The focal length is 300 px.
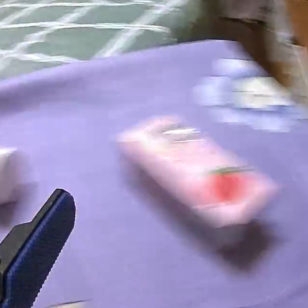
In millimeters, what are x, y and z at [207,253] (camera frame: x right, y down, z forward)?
(38, 75, 210)

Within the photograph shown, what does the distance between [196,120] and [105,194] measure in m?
0.132

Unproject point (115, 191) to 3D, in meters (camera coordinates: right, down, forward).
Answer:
(-0.034, 0.032, 0.255)

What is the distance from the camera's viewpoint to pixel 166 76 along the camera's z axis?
37.0 cm

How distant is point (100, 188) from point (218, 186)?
0.105 metres

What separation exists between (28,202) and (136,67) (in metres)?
0.224

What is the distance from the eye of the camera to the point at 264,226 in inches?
8.77

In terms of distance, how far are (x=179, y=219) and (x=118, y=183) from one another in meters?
0.064

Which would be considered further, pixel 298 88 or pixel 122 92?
pixel 298 88

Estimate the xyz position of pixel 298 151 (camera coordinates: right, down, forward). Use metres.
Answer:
(0.148, 0.000, 0.278)

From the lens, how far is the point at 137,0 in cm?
120.7

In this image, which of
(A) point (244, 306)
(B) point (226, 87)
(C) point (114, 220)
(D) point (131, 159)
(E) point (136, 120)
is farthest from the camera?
(B) point (226, 87)

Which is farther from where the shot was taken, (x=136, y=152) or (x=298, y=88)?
(x=298, y=88)

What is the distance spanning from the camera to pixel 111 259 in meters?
0.209

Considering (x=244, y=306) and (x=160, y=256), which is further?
(x=160, y=256)

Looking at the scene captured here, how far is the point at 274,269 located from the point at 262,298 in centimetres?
2.5

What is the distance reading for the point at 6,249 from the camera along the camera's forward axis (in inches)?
3.04

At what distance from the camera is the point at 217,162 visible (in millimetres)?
222

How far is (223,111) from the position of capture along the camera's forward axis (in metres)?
0.329

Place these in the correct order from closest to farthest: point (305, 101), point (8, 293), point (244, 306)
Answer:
1. point (8, 293)
2. point (244, 306)
3. point (305, 101)

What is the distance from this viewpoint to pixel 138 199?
24.9 centimetres

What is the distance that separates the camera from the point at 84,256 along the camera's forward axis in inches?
8.26

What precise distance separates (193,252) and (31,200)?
5.70 inches
